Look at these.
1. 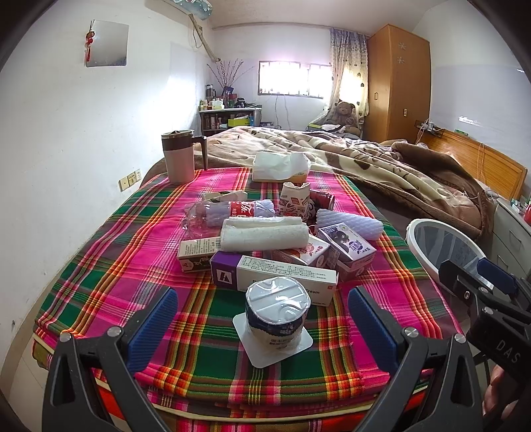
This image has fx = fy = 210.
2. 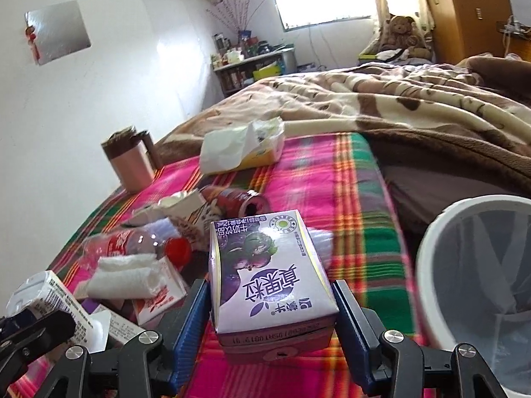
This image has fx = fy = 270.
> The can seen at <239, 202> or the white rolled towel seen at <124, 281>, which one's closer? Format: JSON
{"value": "white rolled towel"}
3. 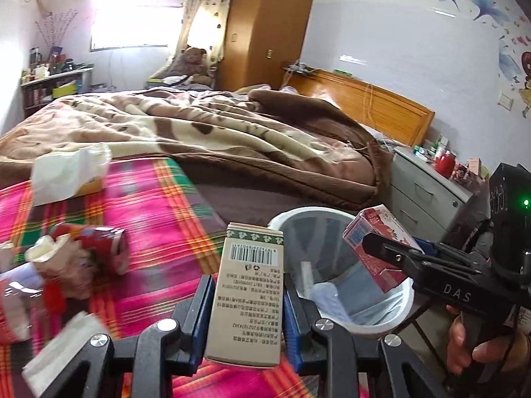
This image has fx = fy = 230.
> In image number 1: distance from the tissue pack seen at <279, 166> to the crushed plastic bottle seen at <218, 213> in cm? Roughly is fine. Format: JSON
{"value_cm": 26}
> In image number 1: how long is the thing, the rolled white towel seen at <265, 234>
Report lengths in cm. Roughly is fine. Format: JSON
{"value_cm": 10}
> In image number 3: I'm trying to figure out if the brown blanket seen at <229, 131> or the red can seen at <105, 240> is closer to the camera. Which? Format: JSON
{"value": "red can"}
